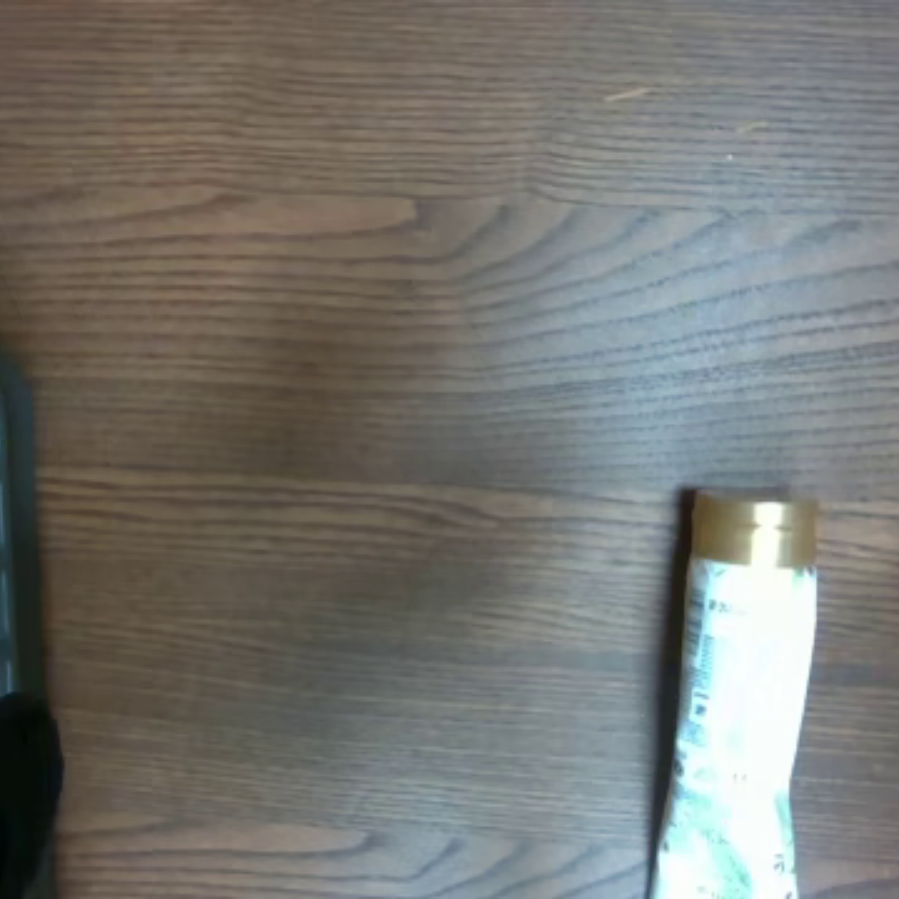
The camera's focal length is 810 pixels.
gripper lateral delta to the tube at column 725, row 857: right 10.1 cm
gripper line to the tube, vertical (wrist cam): down 21.7 cm
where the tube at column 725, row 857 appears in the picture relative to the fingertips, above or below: below
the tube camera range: 32.4 cm
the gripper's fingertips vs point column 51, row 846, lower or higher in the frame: higher
